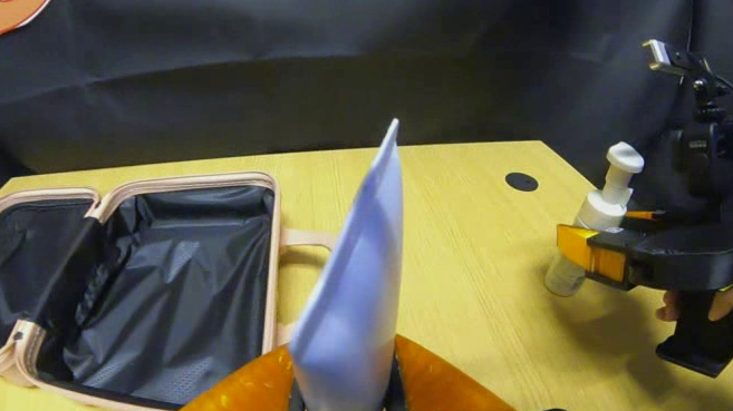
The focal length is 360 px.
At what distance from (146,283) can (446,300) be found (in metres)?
0.306

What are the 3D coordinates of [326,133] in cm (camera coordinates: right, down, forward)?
(-6.2, -12.8, 53.7)

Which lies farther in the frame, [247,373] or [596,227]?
[596,227]

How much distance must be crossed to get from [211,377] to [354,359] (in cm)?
22.4

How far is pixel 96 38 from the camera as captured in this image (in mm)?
357

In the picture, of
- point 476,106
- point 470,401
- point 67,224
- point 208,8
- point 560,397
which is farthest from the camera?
point 476,106

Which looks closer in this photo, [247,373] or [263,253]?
[247,373]

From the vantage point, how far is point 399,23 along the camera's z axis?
1.430 ft

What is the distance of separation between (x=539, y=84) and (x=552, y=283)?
39.6 centimetres

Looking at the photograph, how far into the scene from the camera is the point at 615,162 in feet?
0.772

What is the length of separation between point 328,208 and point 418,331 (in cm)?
21.4

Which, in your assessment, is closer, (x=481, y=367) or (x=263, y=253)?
(x=481, y=367)

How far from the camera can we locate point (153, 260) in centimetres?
33.1

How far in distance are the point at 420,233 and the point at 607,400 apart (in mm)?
306

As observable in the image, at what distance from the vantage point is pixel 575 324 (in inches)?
11.99

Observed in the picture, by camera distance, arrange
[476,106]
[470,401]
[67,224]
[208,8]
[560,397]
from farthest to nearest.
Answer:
[476,106] → [208,8] → [67,224] → [560,397] → [470,401]

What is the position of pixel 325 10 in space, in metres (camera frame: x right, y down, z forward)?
(-0.053, -0.299, 0.409)

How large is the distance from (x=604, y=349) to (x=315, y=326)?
35.2cm

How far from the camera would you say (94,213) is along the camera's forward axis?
1.006 feet

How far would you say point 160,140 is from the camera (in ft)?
1.610

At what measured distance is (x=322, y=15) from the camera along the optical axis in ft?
1.352

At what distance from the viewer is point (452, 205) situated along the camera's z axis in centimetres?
45.8

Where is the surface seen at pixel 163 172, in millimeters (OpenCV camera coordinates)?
(-326, -58, 499)
